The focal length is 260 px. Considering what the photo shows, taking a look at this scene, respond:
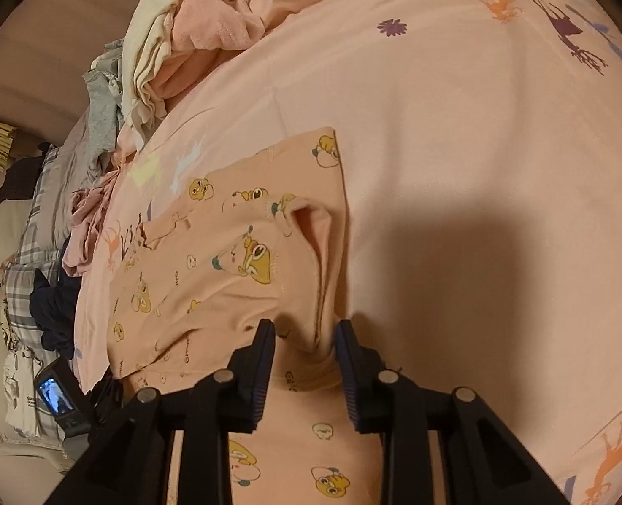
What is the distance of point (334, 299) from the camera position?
0.438 ft

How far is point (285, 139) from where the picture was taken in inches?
7.14

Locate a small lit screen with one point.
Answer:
[59,400]

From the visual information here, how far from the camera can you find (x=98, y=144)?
0.341 metres

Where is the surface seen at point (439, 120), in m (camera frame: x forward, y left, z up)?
(0.127, -0.076, 0.079)

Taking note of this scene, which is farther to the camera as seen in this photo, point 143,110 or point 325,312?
point 143,110

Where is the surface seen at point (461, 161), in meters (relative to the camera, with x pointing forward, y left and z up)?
(0.118, -0.081, 0.050)

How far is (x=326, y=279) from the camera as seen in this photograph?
0.136m

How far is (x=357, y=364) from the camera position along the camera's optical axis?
0.280ft

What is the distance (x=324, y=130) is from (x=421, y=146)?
6.8cm

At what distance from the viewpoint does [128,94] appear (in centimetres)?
25.4

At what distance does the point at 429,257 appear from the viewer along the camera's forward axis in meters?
0.119

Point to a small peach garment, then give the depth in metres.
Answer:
[221, 264], 0.172 metres

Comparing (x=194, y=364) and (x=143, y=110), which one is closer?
(x=194, y=364)

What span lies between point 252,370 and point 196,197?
18.7 cm

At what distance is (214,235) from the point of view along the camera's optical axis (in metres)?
0.190

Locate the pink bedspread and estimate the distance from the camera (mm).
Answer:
(453, 164), 119 mm

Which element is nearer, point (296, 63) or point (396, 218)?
point (396, 218)

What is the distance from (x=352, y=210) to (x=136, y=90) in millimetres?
347

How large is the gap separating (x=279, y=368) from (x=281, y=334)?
0.064 feet
